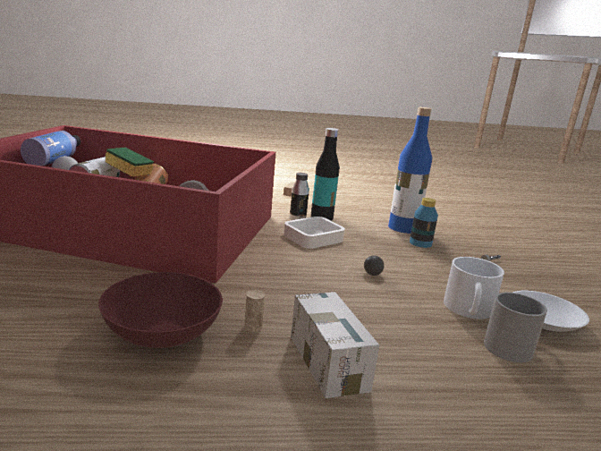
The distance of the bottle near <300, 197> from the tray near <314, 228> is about 88 mm.
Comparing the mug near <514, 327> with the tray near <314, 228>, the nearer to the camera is the mug.
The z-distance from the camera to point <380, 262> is 965 mm.
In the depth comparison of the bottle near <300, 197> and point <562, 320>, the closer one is point <562, 320>.
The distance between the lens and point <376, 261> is 962 mm.
